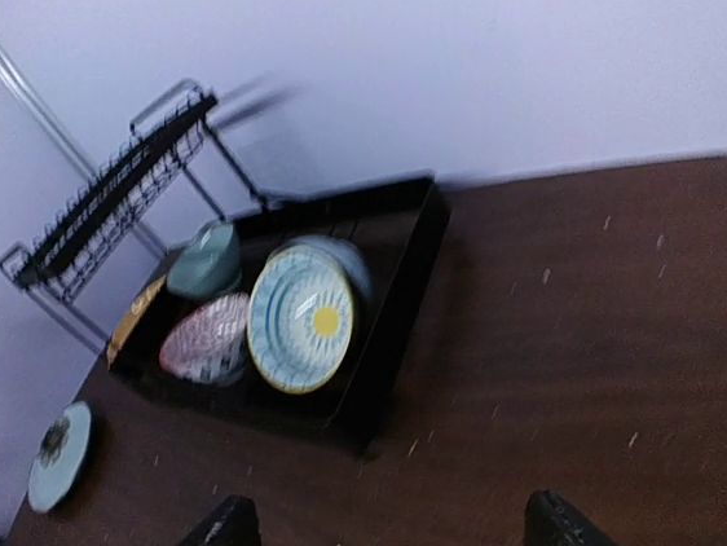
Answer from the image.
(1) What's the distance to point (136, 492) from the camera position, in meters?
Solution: 0.439 meters
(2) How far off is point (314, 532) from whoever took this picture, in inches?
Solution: 12.3 inches
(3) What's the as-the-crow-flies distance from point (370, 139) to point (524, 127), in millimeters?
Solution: 189 millimeters
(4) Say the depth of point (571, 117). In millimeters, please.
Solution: 415 millimeters
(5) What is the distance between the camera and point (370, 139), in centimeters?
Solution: 53.1 centimeters
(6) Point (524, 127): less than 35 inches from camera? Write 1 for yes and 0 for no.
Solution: 1
